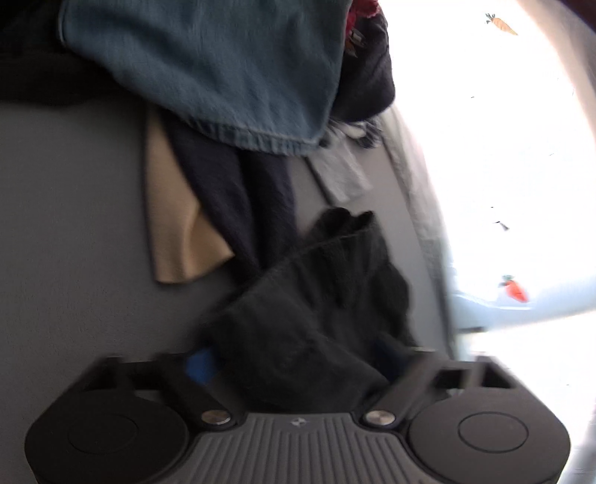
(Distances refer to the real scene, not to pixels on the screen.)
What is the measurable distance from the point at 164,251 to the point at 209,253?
1.07 inches

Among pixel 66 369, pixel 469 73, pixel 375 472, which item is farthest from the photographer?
pixel 469 73

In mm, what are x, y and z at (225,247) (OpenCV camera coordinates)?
(-43, -15, 162)

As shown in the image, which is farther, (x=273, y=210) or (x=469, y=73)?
(x=469, y=73)

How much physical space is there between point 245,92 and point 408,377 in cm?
19.2

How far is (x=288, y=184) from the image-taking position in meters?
0.204

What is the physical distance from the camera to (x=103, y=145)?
0.124 meters

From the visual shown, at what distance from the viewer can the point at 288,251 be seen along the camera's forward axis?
7.19 inches

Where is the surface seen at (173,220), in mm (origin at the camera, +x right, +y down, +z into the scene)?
(-68, -29, 142)

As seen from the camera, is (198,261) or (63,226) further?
(198,261)

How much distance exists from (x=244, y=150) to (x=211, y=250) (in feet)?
0.260

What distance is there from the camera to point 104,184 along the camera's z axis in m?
0.125

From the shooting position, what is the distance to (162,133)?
144 millimetres

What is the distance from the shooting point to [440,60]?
1.070 ft

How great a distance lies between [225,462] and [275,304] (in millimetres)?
91

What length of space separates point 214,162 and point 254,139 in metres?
0.037

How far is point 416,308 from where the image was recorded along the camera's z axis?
1.222 feet

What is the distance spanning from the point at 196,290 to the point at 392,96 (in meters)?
0.238

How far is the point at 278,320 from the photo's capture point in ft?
0.431

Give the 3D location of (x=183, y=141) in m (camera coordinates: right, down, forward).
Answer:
(-0.070, -0.081, 0.147)

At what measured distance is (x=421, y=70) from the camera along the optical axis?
0.360 metres

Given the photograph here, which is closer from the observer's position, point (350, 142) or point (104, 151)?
point (104, 151)

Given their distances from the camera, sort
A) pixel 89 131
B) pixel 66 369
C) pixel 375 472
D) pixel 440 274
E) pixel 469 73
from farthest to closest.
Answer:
pixel 440 274
pixel 469 73
pixel 89 131
pixel 66 369
pixel 375 472
